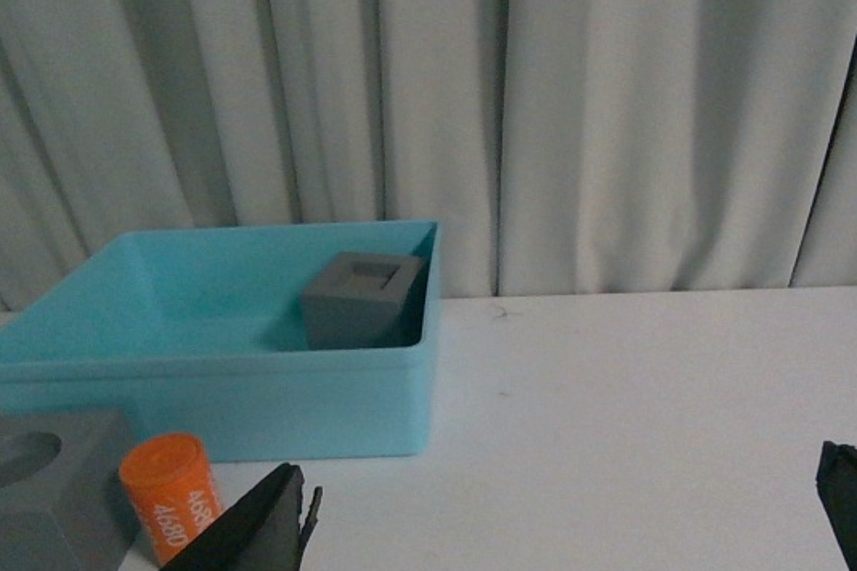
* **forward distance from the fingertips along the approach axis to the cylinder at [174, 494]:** 0.19 meters
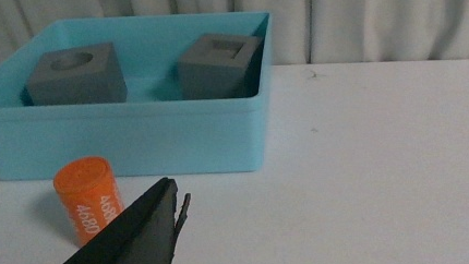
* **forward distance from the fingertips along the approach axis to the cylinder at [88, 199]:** 0.19 meters
